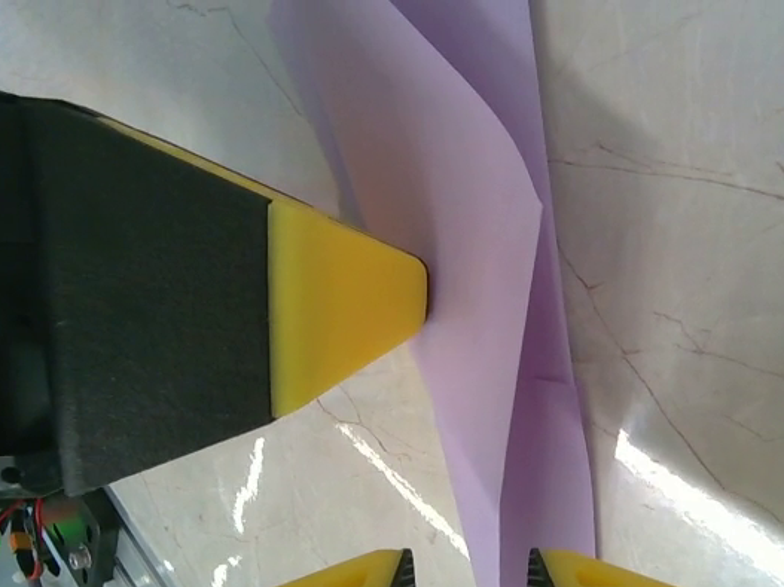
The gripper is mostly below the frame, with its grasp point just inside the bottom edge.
how far till the fingertips are even with the paper at (424, 85)
Answer: 7.6cm
Sideways adjustment for the paper at (424, 85)?
Answer: left: 1.0cm
Give the up/down error between the gripper's forward axis and the paper at (424, 85), measured in the wrist camera view.
Answer: up: 7.0cm
